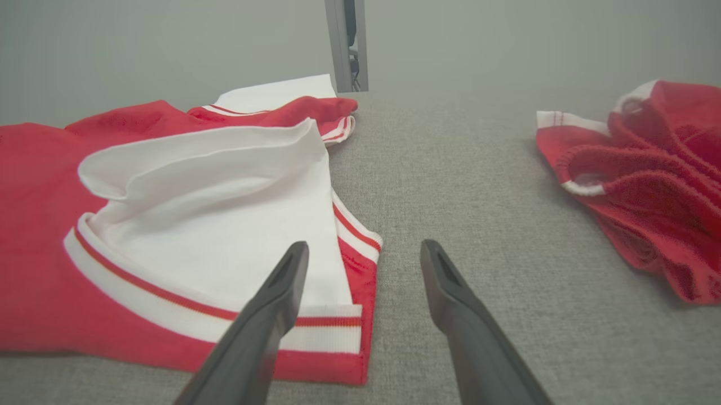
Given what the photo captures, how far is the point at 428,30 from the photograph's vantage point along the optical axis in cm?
52.9

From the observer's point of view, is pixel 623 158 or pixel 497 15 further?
pixel 497 15

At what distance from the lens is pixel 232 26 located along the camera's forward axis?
0.536 m

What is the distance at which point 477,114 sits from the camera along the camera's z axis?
0.850ft

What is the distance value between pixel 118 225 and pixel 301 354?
0.115m

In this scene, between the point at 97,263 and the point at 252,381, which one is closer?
the point at 252,381

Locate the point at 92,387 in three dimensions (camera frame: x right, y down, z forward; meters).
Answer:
(-0.112, 0.068, 0.112)

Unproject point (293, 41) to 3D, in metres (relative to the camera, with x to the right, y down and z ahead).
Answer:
(-0.133, -0.369, 0.553)

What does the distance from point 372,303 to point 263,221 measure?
0.234 ft

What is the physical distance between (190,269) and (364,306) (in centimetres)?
8.4

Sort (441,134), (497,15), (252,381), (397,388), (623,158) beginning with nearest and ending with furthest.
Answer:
(252,381) < (397,388) < (623,158) < (441,134) < (497,15)

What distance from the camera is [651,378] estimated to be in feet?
0.328

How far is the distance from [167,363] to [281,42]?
617 millimetres

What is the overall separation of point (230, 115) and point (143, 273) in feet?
0.618

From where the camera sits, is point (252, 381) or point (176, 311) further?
point (176, 311)

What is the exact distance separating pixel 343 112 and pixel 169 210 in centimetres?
15.7

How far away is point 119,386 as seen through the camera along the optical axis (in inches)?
4.39

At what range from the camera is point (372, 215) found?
16.4cm

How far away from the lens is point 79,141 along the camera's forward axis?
0.753ft

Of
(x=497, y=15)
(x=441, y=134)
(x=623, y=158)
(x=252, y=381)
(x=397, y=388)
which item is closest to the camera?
(x=252, y=381)

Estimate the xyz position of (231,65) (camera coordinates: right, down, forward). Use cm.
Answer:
(-27.2, -34.1, 58.6)

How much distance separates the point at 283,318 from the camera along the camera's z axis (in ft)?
0.263

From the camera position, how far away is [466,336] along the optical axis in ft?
0.231
